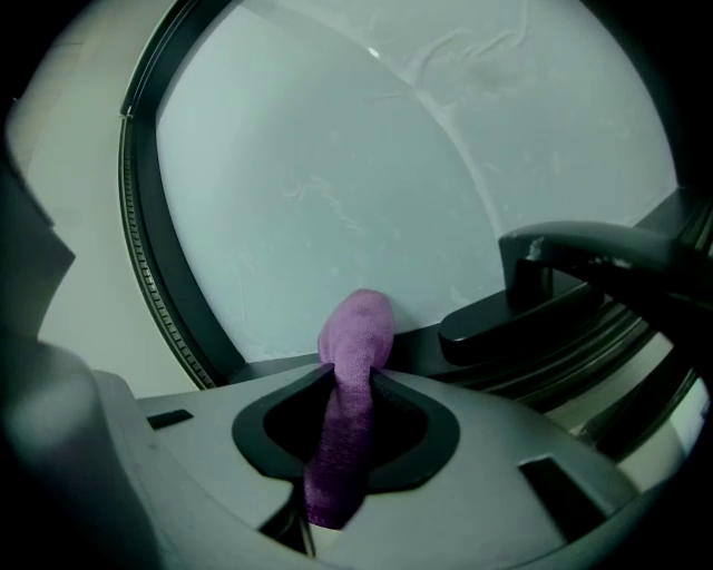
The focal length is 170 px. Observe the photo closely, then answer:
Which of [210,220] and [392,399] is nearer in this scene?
[392,399]

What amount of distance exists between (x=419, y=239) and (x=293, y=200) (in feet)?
0.357

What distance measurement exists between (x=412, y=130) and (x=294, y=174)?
9.8 centimetres

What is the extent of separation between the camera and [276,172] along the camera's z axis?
0.125 m

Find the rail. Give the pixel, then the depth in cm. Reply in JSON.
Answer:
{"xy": [267, 366], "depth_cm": 20.7}

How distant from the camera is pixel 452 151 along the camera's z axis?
0.087 metres

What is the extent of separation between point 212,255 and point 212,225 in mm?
42

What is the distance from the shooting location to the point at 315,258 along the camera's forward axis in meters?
0.146

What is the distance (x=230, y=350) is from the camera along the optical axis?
0.246 m

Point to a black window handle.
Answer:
[557, 278]

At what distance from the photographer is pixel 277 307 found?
0.182 meters

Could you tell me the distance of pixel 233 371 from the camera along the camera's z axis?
0.781 feet

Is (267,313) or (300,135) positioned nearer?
(300,135)

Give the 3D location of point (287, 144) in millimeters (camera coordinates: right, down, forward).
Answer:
(-59, -119, 113)

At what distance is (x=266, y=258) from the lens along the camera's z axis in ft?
0.530

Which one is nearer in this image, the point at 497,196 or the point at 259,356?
the point at 497,196

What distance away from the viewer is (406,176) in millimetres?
103

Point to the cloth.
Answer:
[354,333]

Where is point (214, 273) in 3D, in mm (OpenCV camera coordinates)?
(-203, -14, 197)

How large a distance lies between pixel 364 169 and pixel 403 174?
0.093ft
